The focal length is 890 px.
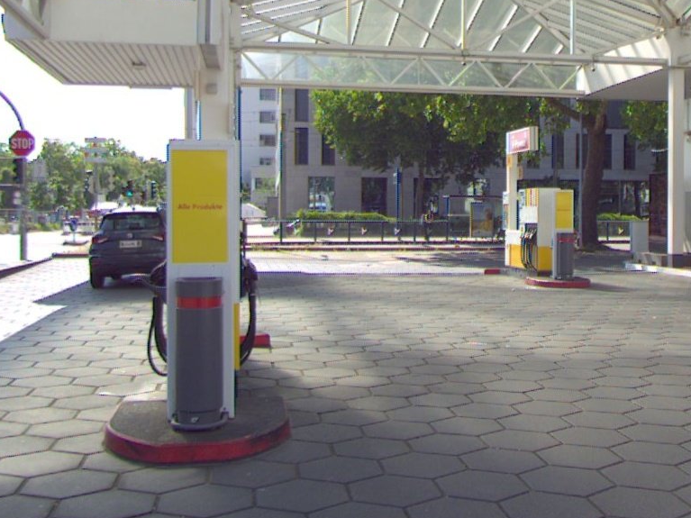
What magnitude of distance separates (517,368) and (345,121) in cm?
6285

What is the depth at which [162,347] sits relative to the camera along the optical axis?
593 cm

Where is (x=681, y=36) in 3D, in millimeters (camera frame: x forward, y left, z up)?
(21089, -8310, 5299)

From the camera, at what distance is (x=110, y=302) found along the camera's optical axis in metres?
13.3

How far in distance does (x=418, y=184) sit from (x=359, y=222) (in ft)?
85.0

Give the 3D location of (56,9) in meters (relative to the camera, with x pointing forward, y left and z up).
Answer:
(19.34, 6.10, 5.10)

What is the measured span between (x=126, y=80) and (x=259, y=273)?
997 centimetres

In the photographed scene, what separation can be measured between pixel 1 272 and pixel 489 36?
14.2 m

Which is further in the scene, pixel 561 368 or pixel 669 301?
pixel 669 301

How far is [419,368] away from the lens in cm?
807

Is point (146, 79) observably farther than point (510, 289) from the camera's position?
Yes

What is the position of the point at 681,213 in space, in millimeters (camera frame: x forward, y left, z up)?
(22565, -8828, 1125)

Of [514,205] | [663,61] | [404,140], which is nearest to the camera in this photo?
[514,205]

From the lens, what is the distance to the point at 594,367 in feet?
26.1

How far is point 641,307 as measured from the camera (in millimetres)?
12326

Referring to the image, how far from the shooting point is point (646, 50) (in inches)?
842

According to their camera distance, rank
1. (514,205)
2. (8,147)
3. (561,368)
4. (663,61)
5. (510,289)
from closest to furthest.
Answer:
1. (561,368)
2. (510,289)
3. (514,205)
4. (663,61)
5. (8,147)

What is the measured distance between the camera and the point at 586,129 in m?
38.0

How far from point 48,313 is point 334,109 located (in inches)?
2272

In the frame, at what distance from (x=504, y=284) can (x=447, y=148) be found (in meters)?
54.4

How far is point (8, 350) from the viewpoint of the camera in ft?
29.7

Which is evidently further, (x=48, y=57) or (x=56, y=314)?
(x=48, y=57)

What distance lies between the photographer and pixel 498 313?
11732 mm
